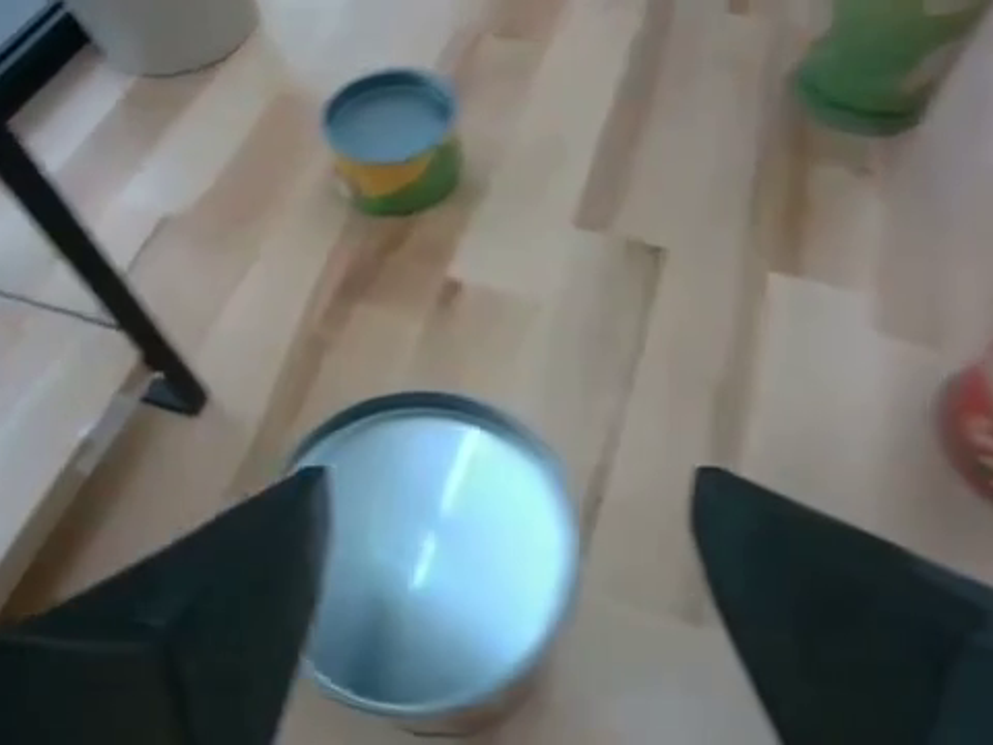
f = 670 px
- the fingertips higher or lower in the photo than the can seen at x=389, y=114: lower
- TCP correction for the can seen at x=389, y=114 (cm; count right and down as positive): [-4, -6]
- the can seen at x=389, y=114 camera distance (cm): 31
